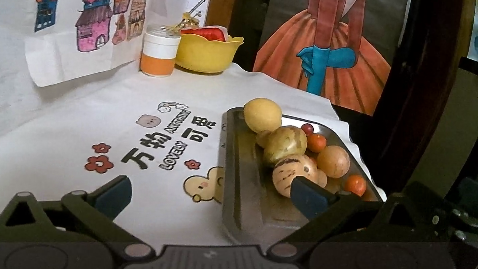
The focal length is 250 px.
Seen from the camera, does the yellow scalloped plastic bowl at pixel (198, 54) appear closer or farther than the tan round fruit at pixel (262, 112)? farther
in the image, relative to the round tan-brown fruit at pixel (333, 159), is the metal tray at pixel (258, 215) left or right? left
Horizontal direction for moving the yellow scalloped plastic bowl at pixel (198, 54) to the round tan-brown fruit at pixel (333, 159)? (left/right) right
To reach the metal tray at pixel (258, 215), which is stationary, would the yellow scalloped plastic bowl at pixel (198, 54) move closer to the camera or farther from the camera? closer
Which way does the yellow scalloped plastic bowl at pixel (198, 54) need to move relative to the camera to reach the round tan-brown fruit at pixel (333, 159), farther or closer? closer
